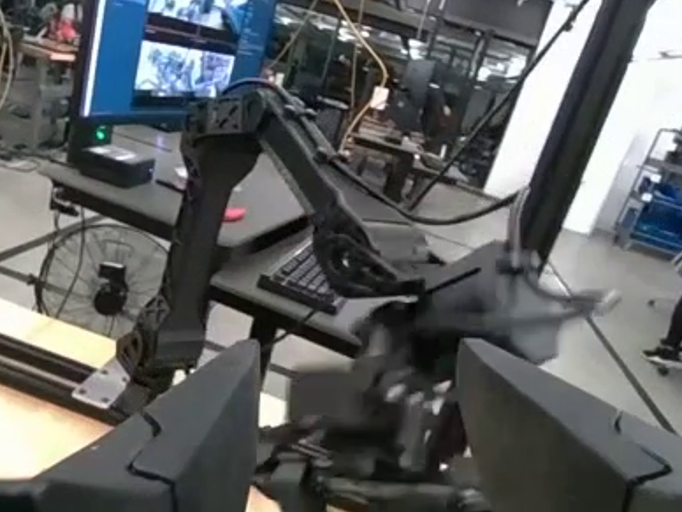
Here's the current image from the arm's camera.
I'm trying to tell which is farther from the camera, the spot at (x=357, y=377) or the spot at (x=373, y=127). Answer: The spot at (x=373, y=127)
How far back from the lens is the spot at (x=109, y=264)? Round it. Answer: 201 cm
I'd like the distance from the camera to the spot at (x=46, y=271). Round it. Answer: 206 cm
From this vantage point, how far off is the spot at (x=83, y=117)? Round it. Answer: 103 cm
